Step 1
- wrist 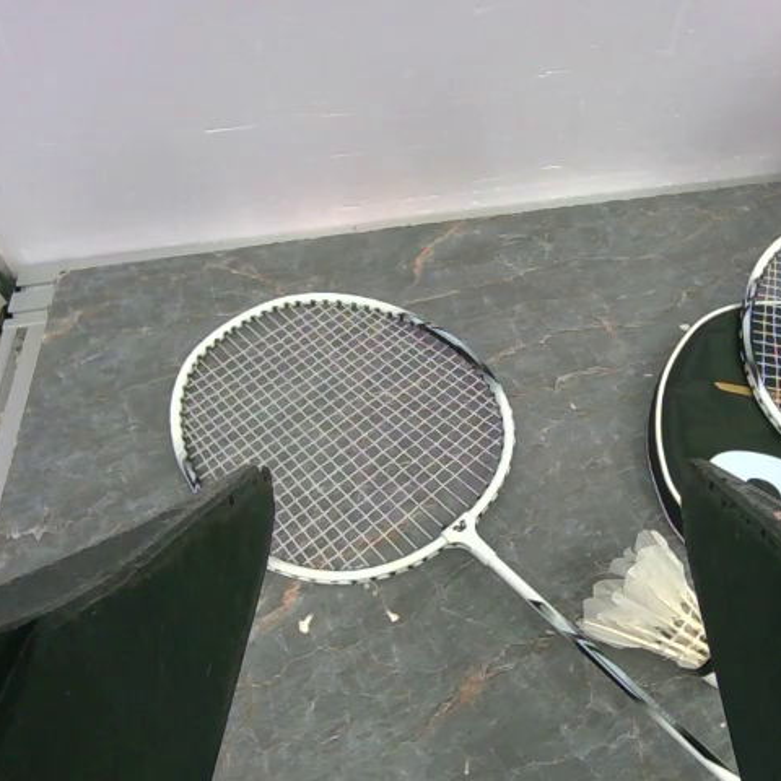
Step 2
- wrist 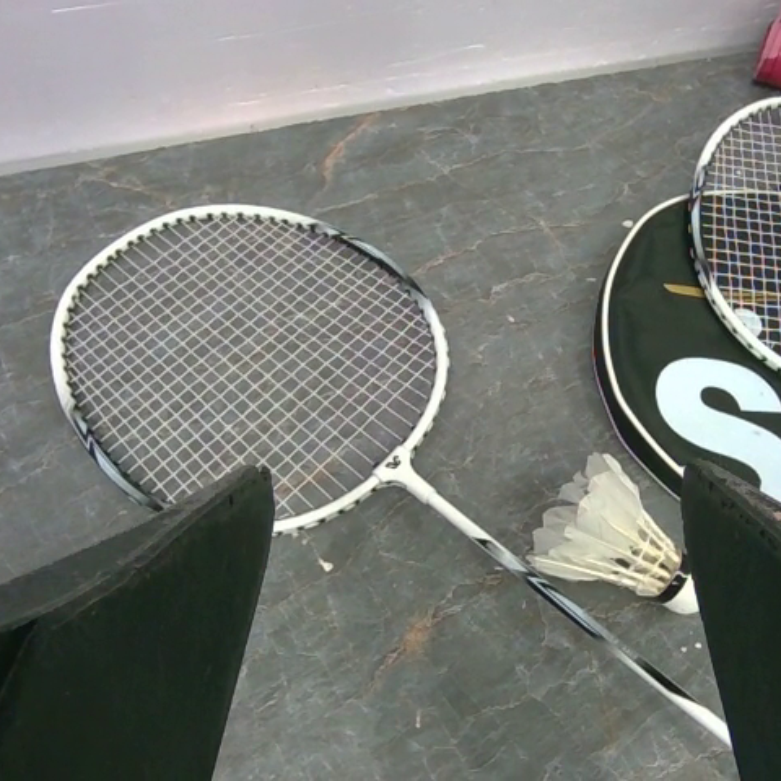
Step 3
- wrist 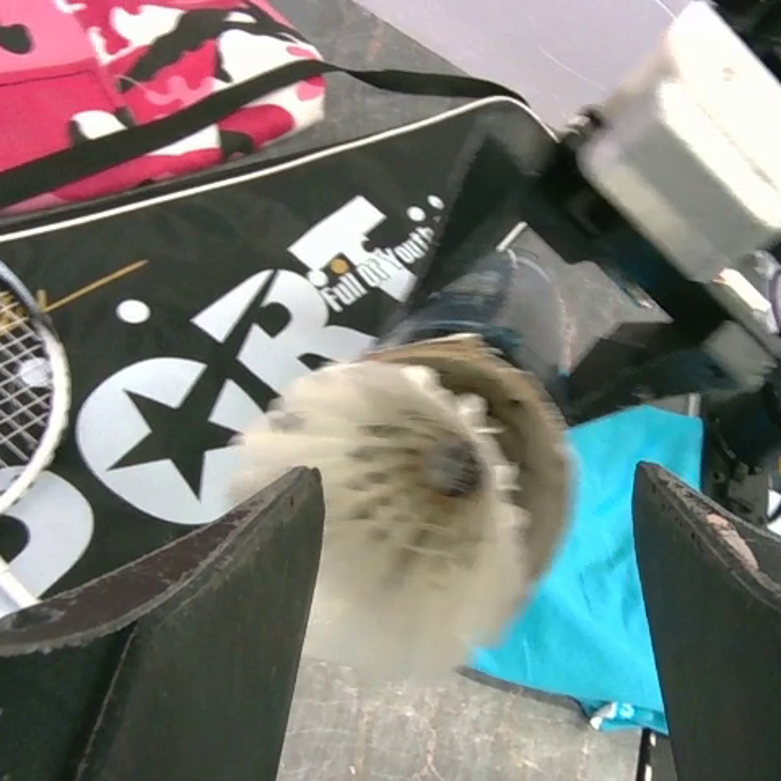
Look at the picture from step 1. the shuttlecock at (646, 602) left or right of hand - right
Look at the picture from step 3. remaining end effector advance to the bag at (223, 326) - 0.23 m
